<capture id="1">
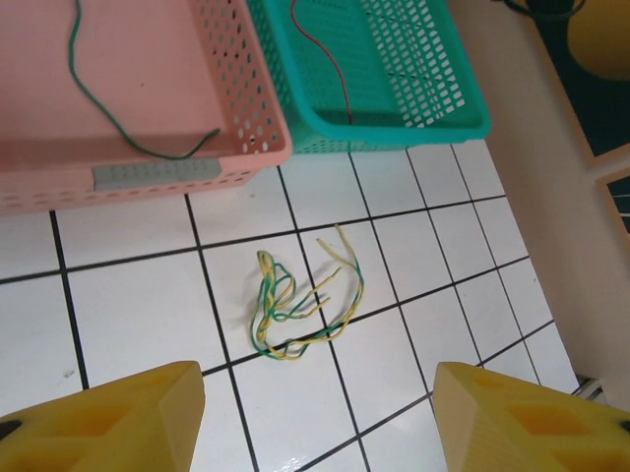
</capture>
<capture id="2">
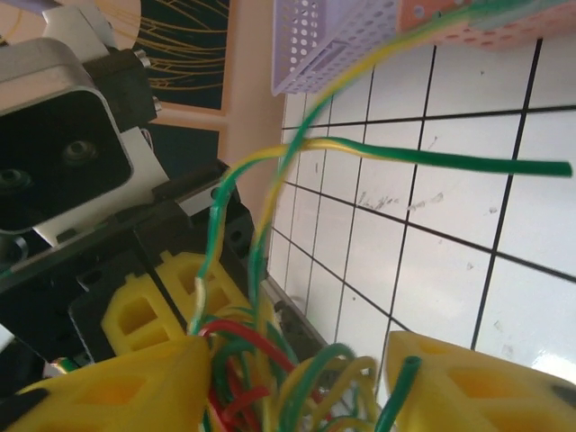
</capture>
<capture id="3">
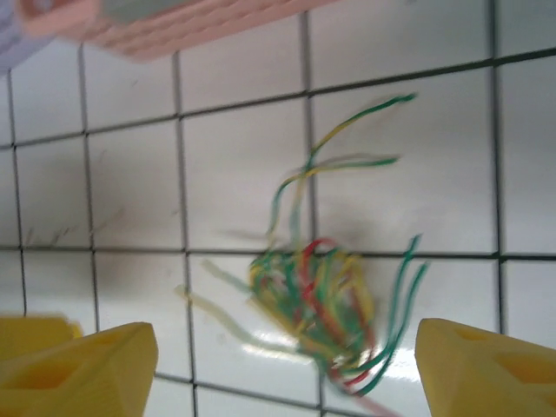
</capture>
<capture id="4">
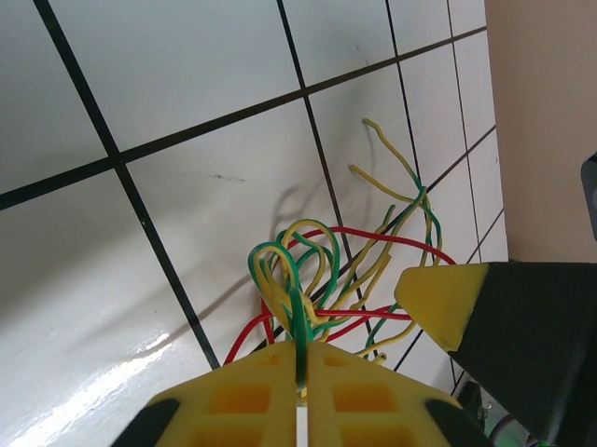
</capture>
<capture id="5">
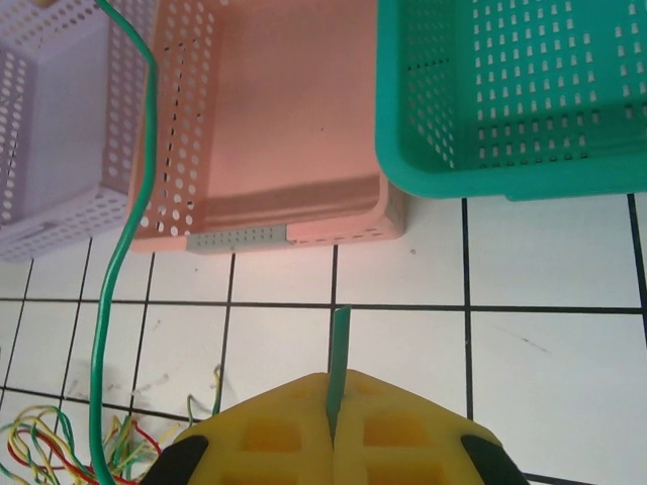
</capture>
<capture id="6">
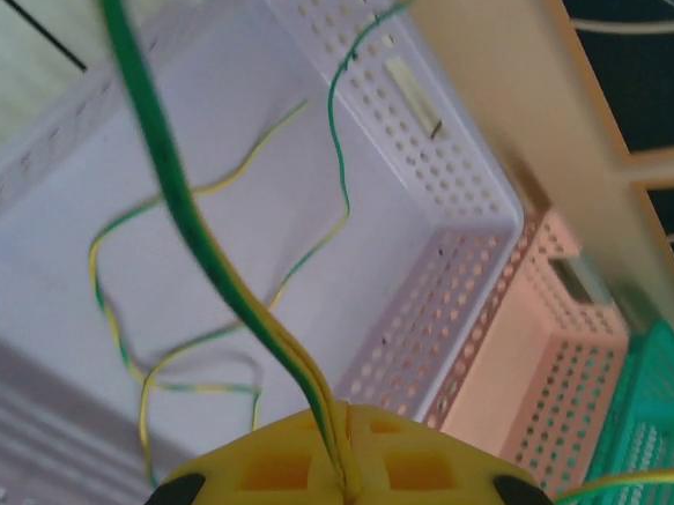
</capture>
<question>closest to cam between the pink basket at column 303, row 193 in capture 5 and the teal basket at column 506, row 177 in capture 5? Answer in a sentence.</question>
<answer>Weighing the pink basket at column 303, row 193 in capture 5 against the teal basket at column 506, row 177 in capture 5 for camera distance, the nearer is the teal basket.</answer>
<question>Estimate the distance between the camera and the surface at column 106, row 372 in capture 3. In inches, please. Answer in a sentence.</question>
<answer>The z-distance from the camera to the surface at column 106, row 372 in capture 3 is 2.7 in.</answer>
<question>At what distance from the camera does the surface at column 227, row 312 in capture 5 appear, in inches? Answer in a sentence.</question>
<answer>The distance from the camera to the surface at column 227, row 312 in capture 5 comes out to 13.8 in.</answer>
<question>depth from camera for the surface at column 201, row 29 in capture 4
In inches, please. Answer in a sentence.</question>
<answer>The distance between the lens and the surface at column 201, row 29 in capture 4 is 5.6 in.</answer>
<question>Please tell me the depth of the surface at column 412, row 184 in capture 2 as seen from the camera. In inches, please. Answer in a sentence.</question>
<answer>Relative to the camera, the surface at column 412, row 184 in capture 2 sits at a depth of 13.5 in.</answer>
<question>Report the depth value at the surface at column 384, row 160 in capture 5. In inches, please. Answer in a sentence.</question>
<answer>Measured from the camera, the surface at column 384, row 160 in capture 5 is 8.2 in away.</answer>
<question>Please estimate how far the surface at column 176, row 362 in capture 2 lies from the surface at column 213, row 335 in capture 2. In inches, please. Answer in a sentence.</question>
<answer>The distance from the surface at column 176, row 362 in capture 2 to the surface at column 213, row 335 in capture 2 is 1.0 in.</answer>
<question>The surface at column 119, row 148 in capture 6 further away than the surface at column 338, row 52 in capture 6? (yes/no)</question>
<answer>no</answer>
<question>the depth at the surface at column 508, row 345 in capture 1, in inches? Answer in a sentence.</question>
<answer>The surface at column 508, row 345 in capture 1 sits 19.9 in from the camera.</answer>
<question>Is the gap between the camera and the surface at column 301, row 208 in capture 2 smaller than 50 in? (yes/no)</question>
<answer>yes</answer>
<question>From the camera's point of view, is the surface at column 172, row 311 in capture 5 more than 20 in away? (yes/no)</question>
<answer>no</answer>
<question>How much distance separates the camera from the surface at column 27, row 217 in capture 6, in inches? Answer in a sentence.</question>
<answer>The depth of the surface at column 27, row 217 in capture 6 is 9.1 in.</answer>
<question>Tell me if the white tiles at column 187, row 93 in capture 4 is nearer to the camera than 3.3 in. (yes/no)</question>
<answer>no</answer>
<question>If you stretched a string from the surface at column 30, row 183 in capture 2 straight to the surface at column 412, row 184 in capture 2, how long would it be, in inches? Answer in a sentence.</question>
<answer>A string stretched from the surface at column 30, row 183 in capture 2 to the surface at column 412, row 184 in capture 2 would measure 12.2 in.</answer>
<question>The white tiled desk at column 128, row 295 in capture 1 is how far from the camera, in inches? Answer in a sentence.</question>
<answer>From where the picture was taken, the white tiled desk at column 128, row 295 in capture 1 is about 11.5 in away.</answer>
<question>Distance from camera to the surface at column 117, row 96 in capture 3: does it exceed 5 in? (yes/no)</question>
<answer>yes</answer>
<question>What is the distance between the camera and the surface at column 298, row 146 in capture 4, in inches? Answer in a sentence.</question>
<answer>The estimated depth of the surface at column 298, row 146 in capture 4 from the camera is 7.2 in.</answer>
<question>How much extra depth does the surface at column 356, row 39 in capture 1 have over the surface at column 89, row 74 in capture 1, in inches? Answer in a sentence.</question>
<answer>Depth-wise, the surface at column 356, row 39 in capture 1 exceeds the surface at column 89, row 74 in capture 1 by 7.8 in.</answer>
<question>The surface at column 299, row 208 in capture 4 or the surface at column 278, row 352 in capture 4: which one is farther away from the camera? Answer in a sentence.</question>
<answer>In terms of distance to the camera, between the surface at column 299, row 208 in capture 4 and the surface at column 278, row 352 in capture 4 the larger belongs to the surface at column 299, row 208 in capture 4.</answer>
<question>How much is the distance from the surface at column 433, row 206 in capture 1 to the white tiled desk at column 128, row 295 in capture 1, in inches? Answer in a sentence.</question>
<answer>The Euclidean distance from the surface at column 433, row 206 in capture 1 to the white tiled desk at column 128, row 295 in capture 1 measures 14.8 in.</answer>
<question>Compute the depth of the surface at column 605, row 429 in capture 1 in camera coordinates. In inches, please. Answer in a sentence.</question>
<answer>By my estimate, the surface at column 605, row 429 in capture 1 is 2.4 in from the camera.</answer>
